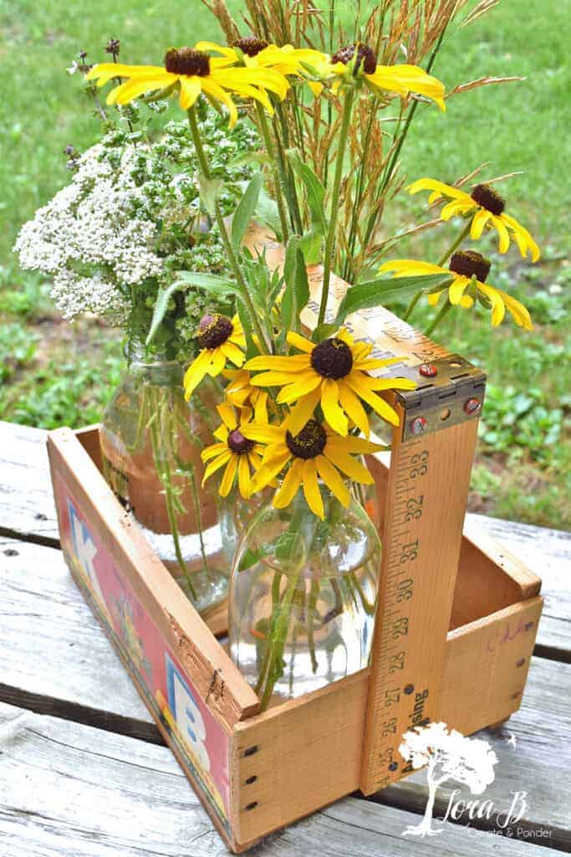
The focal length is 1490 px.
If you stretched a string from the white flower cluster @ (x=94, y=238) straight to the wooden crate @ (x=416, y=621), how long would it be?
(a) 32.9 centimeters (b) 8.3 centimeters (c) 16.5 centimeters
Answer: (a) 32.9 centimeters
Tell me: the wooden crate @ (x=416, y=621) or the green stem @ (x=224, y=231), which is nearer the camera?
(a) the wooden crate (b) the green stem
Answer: (b) the green stem
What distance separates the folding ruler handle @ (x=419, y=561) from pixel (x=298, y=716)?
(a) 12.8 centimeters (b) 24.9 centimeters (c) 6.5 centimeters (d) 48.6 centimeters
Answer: (a) 12.8 centimeters
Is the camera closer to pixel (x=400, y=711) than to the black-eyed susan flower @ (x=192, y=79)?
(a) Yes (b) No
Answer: (b) No
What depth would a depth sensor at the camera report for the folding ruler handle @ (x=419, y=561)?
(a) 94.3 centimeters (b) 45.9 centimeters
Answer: (a) 94.3 centimeters
